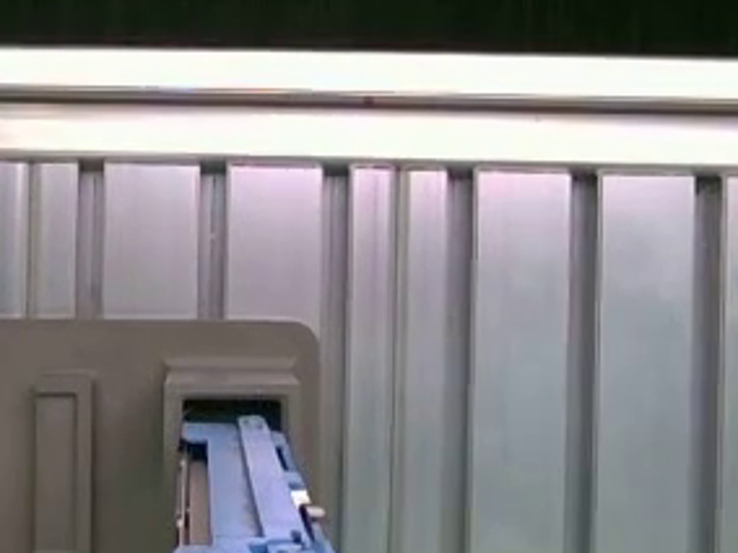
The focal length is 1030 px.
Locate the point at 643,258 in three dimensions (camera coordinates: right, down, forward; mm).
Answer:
(87, -6, 351)

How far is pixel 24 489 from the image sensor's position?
311mm

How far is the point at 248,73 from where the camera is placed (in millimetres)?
328

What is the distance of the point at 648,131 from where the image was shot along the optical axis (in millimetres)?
349

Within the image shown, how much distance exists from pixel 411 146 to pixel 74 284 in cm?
11.8

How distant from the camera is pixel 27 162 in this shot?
31.9 cm

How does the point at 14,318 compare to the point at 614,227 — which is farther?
the point at 614,227

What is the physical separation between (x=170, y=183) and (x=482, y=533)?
0.152 m

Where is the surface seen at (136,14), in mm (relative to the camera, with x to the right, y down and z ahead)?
(-261, -296, 1125)

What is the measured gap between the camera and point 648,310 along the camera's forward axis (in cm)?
35.2

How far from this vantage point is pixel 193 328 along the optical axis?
322mm

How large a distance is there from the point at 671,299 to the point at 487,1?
89.1cm

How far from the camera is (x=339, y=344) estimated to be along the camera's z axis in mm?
337

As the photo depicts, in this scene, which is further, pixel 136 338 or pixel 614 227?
pixel 614 227

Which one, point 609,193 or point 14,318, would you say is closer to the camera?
point 14,318

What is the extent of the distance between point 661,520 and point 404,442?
0.087 meters

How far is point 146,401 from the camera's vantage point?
31.8 cm

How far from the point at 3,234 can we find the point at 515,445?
17.9cm

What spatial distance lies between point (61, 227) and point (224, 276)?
0.055m

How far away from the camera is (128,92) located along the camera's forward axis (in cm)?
32.2

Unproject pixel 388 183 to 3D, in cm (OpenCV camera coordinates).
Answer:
(0.5, -3.0, 33.8)
